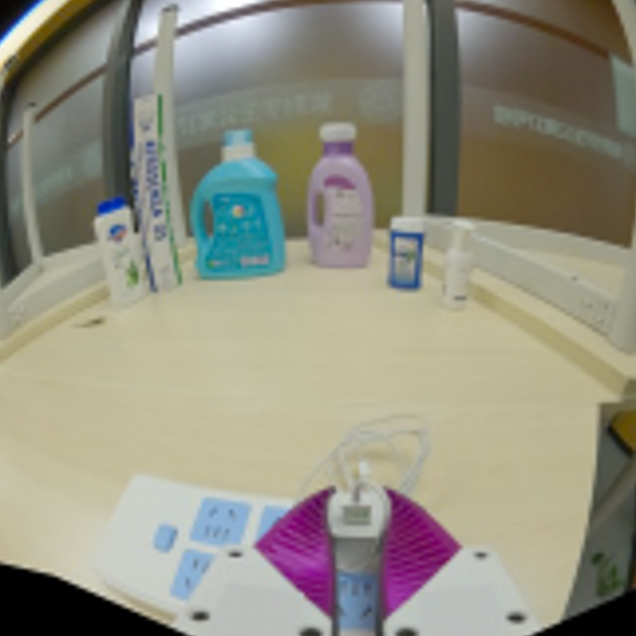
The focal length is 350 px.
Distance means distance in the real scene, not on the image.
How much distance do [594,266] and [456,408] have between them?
2.171ft

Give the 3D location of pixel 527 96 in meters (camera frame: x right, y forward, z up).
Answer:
(0.538, 0.667, 0.646)

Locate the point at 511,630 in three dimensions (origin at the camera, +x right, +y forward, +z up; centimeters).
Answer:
(4.3, 4.4, -7.1)

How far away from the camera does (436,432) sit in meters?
0.27

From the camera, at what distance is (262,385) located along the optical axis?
1.151ft

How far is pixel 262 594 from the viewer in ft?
0.23

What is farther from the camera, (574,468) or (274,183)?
(274,183)

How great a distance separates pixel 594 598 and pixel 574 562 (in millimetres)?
1012

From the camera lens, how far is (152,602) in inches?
4.89

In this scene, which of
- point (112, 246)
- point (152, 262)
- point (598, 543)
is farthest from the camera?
point (598, 543)

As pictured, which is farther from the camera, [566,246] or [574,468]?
[566,246]

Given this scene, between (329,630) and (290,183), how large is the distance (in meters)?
0.98

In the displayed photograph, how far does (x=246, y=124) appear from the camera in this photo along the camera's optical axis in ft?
2.79

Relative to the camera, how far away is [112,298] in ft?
1.88

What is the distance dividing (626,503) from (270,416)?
4.699 feet

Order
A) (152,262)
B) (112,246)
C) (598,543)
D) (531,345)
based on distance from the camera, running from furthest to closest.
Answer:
(598,543) → (152,262) → (112,246) → (531,345)

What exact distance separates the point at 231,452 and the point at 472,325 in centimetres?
33.9

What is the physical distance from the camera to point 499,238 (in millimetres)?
711

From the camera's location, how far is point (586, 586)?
55.0cm

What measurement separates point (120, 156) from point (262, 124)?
0.49 metres

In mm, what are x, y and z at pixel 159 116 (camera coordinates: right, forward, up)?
(-297, 494, 375)

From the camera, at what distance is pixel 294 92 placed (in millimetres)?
793

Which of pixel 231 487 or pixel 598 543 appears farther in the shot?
pixel 598 543
